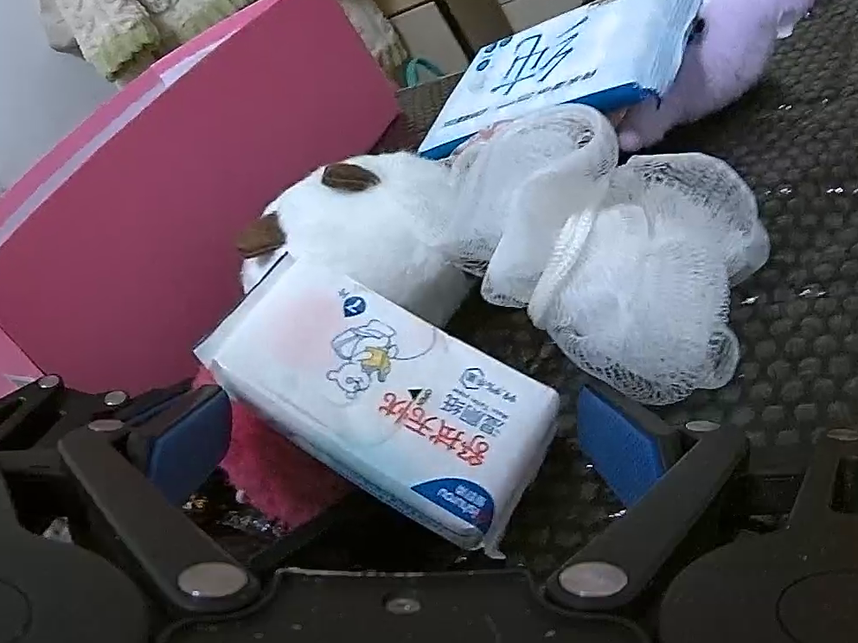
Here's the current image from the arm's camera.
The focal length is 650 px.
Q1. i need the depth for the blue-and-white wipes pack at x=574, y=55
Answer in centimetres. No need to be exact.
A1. 24cm

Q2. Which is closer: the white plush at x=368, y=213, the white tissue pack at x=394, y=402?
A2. the white tissue pack

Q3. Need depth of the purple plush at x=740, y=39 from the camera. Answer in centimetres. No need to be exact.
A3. 21cm

